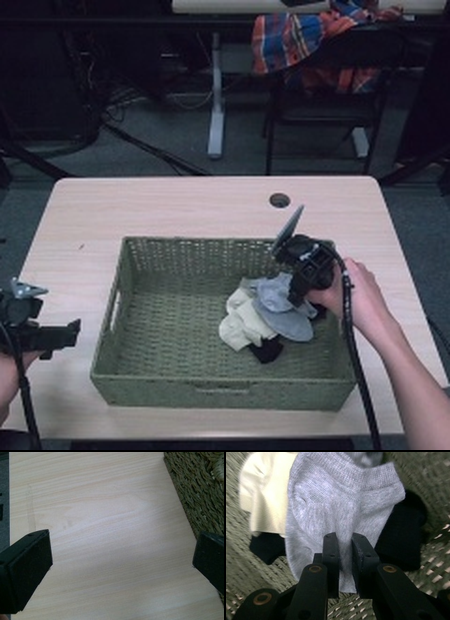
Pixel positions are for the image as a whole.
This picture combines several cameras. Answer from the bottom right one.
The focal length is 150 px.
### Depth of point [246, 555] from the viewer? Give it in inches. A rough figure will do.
7 inches.

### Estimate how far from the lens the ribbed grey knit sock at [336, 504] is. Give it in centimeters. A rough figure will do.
10 centimeters.

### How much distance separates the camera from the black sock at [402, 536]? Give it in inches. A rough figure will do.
5 inches.

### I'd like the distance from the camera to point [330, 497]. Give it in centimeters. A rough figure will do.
10 centimeters.

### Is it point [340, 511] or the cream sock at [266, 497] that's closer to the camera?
Point [340, 511].

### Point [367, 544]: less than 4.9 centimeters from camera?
No.

